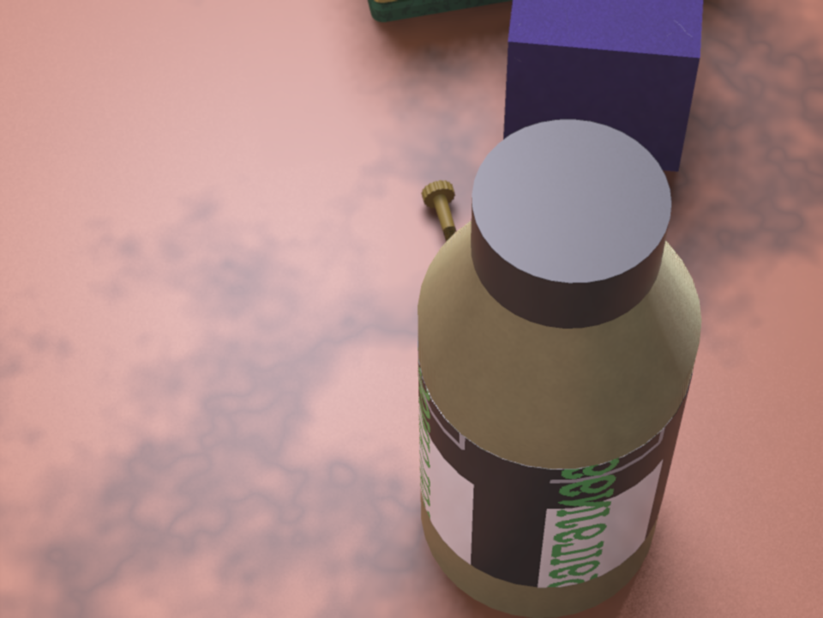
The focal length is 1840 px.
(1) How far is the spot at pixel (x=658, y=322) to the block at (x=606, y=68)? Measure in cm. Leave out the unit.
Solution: 10.8
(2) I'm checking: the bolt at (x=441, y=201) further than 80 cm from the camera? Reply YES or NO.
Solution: NO.
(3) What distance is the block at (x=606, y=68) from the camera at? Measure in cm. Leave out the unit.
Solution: 38.4
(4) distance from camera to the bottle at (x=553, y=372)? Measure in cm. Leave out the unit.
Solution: 28.7
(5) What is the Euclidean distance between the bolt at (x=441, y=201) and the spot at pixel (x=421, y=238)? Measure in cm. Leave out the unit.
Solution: 0.9
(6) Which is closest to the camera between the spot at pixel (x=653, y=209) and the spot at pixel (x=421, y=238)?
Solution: spot at pixel (x=653, y=209)
